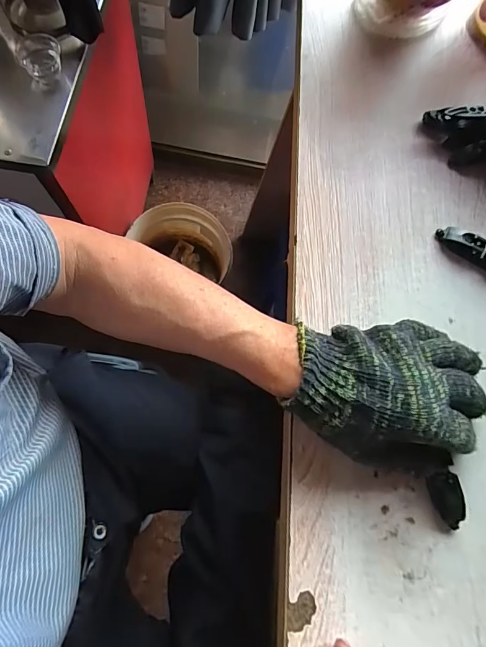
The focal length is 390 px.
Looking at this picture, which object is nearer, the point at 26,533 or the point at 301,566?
the point at 26,533

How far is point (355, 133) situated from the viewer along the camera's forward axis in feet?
1.375

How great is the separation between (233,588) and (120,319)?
32.2cm

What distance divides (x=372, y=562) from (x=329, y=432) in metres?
0.112

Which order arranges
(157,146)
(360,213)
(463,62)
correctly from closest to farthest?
(360,213) < (463,62) < (157,146)

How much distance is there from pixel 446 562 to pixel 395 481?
0.065m

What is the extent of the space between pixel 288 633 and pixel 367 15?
0.619 m

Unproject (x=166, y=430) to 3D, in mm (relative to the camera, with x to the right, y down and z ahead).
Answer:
(-101, 128, 506)

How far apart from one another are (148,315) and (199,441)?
25.0cm

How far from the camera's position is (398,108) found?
1.436 ft

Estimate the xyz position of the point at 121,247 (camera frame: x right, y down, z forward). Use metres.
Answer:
(-0.106, -0.068, 0.317)

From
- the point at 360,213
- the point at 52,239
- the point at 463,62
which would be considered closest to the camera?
the point at 52,239

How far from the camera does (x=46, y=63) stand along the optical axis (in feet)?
1.291

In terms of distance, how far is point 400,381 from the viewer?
11.99 inches

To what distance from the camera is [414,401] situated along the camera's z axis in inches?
11.88

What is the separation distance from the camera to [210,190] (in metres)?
1.199

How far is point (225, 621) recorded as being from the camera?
0.446 meters

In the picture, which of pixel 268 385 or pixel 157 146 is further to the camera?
pixel 157 146

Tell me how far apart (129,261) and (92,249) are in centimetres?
3.2

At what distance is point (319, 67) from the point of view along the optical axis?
421 millimetres

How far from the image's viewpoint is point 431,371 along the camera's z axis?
0.323 metres

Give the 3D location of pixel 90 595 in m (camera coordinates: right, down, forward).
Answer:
(-0.150, 0.253, 0.401)

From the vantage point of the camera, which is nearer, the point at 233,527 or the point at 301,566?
the point at 301,566
